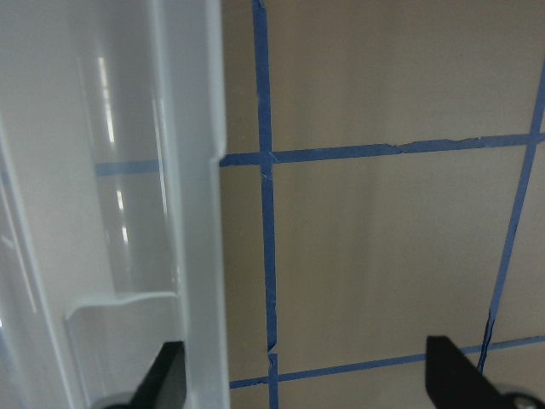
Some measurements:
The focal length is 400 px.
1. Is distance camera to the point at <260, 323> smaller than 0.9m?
yes
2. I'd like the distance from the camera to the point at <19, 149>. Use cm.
Maybe 28.7cm.
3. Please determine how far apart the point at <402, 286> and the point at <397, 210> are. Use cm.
Estimated: 8.5cm.
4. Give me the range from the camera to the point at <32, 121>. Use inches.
That's 11.1in.
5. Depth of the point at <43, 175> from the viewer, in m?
The camera is 0.297m from the point at <43, 175>.
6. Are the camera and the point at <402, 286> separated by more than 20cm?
yes
